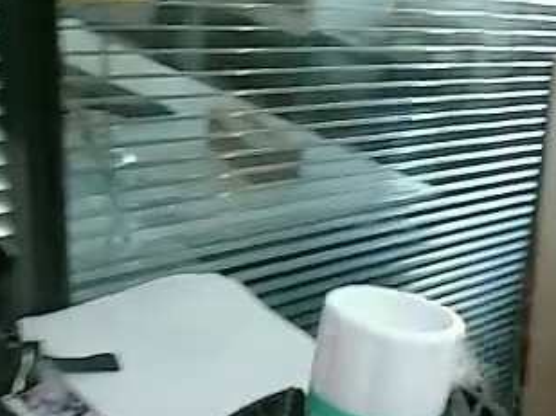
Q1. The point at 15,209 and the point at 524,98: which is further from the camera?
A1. point at 524,98

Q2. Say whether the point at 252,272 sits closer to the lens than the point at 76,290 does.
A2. No

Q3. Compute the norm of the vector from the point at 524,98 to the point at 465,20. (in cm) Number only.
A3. 21

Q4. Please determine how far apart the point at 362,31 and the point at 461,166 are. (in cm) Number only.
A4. 31

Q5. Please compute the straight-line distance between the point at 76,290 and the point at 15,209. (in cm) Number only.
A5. 11

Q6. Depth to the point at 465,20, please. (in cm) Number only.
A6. 106

